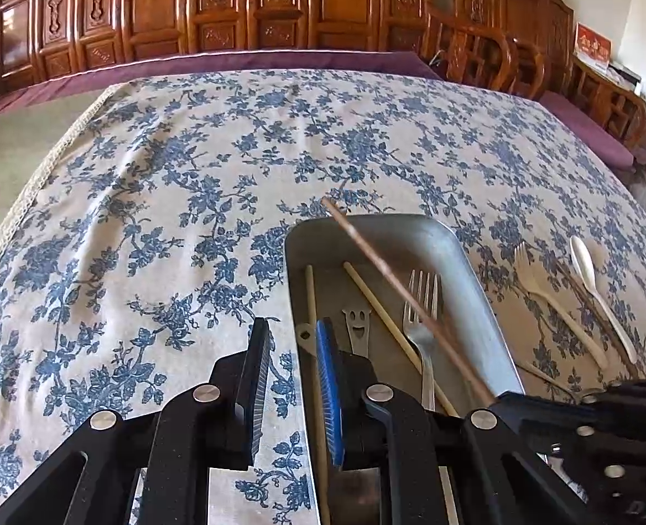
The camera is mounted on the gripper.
Between point (366, 256) and point (160, 58), the object deeper in the scene is point (160, 58).
Between point (537, 248) and point (69, 382), the one that lies farther from the camera is point (537, 248).
Looking through the camera, point (251, 302) is about 243 mm away.
Along the camera's viewing axis, point (246, 106) is 451 mm out.
Looking through the camera, point (433, 440) is about 72 mm away.
Measured point to point, point (246, 106) and point (366, 256) are 325 mm apart.
